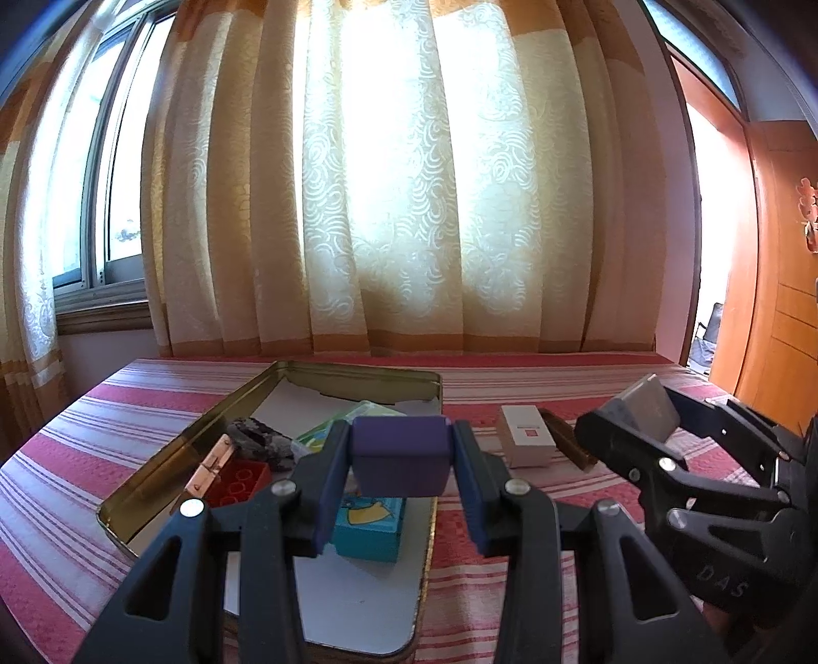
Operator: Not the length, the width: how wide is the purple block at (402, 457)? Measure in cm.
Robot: The purple block at (402, 457): about 3.5 centimeters.
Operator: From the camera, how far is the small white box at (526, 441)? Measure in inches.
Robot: Its depth is about 10.0 inches.
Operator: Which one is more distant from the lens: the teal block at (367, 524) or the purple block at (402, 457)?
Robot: The teal block is more distant.
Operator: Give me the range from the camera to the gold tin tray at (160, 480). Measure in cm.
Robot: Estimated at 16.5 centimeters.
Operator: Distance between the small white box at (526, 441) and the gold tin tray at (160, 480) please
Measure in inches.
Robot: Looks like 12.0 inches.
